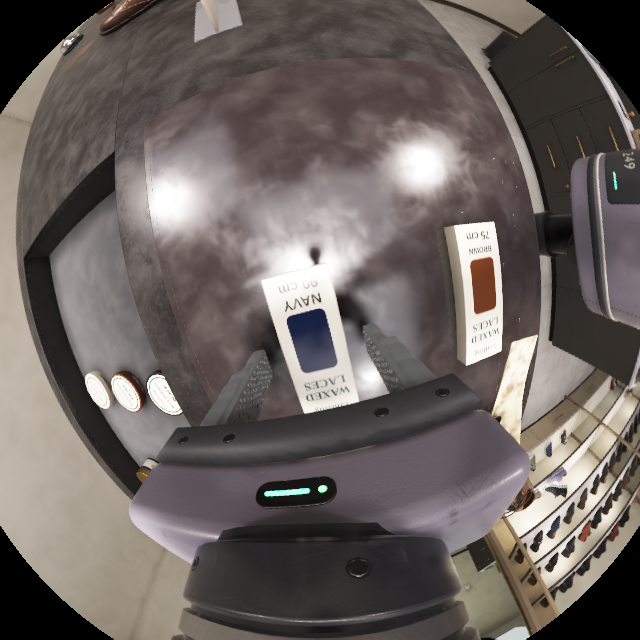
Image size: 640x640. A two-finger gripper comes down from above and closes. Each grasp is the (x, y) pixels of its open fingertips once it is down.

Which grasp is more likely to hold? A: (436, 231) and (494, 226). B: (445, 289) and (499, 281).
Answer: B

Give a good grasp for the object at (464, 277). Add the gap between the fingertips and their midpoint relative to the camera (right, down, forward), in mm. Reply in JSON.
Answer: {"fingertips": [[438, 287], [502, 265]], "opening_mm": 85, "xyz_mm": [144, -42, 178]}

